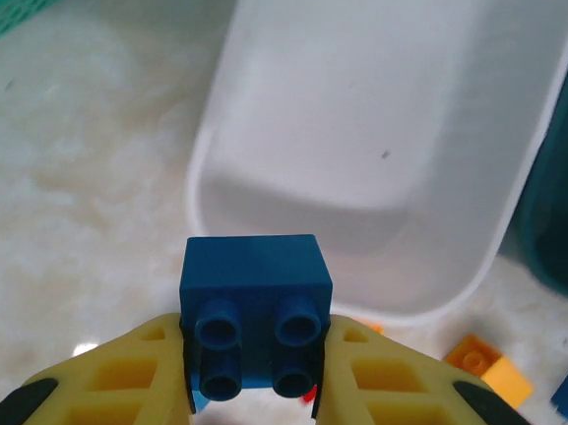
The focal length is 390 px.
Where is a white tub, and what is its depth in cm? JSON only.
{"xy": [383, 95], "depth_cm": 24.4}
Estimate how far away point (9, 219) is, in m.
0.225
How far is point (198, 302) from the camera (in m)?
0.079
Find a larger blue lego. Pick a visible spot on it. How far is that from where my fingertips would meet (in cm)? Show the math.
Where the fingertips would meet: at (254, 339), depth ≈ 9.4 cm
Larger blue lego: at (256, 292), depth ≈ 7.9 cm
Forward = object depth - fingertip depth = 7.9 - 9.4 = -1.5 cm
Right of the fingertips ≈ 0.0 cm
Down from the fingertips ≈ -1.5 cm
Total distance = sqrt(forward^2 + right^2 + down^2) = sqrt((-1.5)^2 + 0.0^2 + (-1.5)^2) = 2.1 cm
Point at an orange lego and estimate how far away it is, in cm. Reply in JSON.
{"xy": [473, 356], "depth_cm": 26.7}
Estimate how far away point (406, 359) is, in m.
0.070
